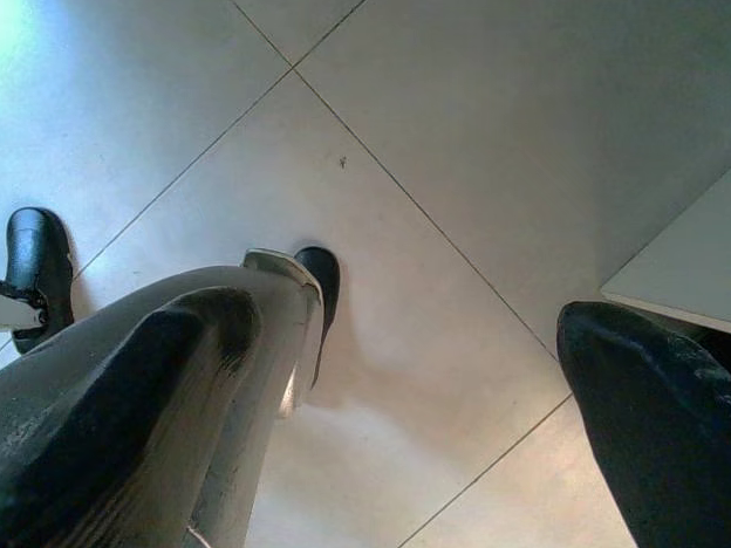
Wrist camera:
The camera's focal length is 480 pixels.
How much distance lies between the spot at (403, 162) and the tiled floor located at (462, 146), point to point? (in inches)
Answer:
It comes to 3.2 inches.
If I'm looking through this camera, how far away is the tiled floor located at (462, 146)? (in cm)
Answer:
Roughly 62.4 centimeters.
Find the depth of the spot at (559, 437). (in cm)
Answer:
That's 69.4 centimeters.
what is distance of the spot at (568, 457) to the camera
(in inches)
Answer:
The spot at (568, 457) sits about 27.5 inches away.
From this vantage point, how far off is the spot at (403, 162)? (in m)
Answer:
0.621 meters, roughly.
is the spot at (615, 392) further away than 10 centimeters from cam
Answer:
nope
